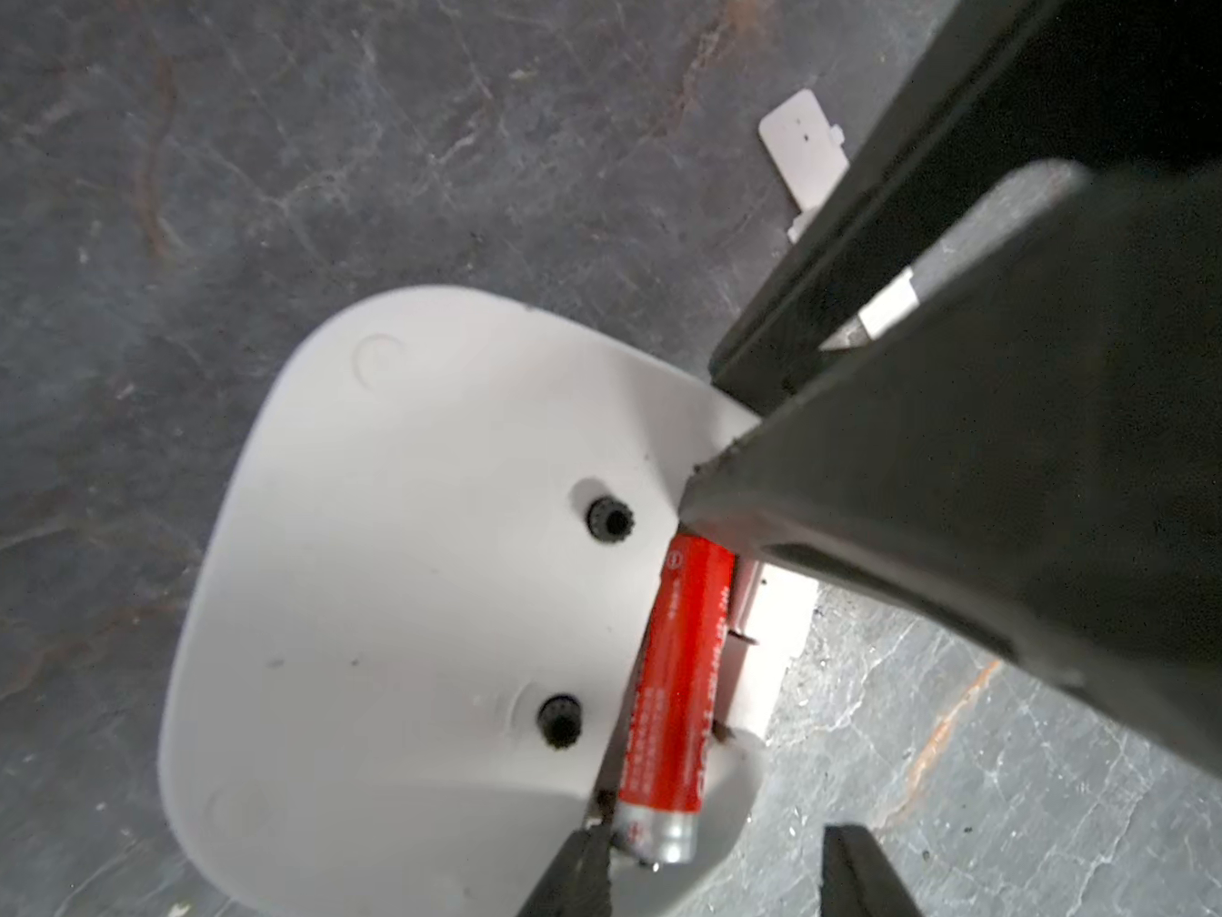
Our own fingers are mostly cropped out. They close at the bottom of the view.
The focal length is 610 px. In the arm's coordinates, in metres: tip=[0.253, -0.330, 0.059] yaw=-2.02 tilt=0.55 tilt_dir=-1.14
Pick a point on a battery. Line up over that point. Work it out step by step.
Battery: pixel (676, 684)
Spot straight below the gripper: (694, 859)
Offset right in the picture ~ -0.003 m
Offset up in the picture ~ 0.027 m
Picture right, in the arm's axes = (cos(yaw), sin(yaw)) = (cos(-2.02), sin(-2.02)) = (-0.434, -0.901)
Picture up, in the arm's axes = (-sin(yaw), cos(yaw)) = (0.901, -0.434)
Move = offset right * picture right + offset up * picture up = -0.003 * (-0.434, -0.901) + 0.027 * (0.901, -0.434) = (0.026, -0.009) m
New position = tip + move = (0.253, -0.330) + (0.026, -0.009) = (0.279, -0.339) m
Distance to move = sqrt(0.026**2 + (-0.009)**2) = 0.028 m
Lined up to begin with (within 0.02 m)? 0.028 >= 0.02, so no
